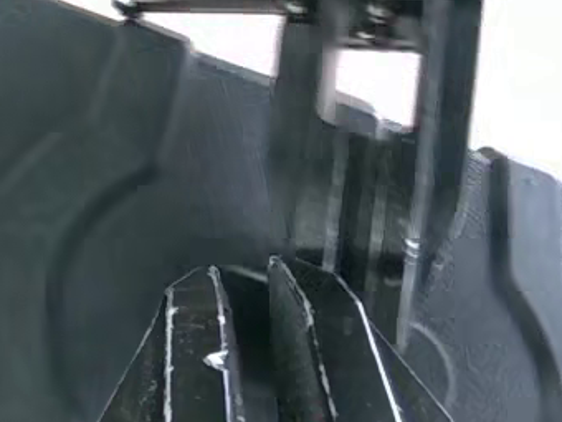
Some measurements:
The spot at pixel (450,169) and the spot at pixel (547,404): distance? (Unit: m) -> 0.088 metres.
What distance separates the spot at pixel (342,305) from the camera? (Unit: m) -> 0.079 metres.
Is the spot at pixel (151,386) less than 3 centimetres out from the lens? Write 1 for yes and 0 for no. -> 0
